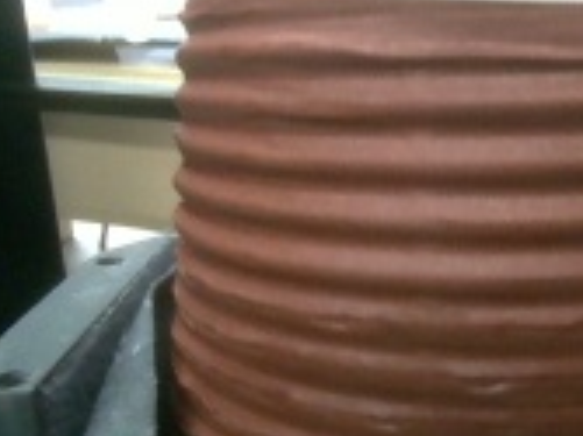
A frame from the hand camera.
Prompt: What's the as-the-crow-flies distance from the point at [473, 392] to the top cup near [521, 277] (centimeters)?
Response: About 1.0 cm, straight-line.

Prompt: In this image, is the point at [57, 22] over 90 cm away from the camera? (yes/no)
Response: Yes.

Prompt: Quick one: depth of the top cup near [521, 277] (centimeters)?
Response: Somewhere near 5.4 cm.

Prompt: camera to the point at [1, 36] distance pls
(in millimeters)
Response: I'd say 1323 mm.

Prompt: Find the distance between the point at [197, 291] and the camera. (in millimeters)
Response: Estimated at 71 mm.

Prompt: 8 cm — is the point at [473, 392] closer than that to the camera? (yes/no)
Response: Yes.

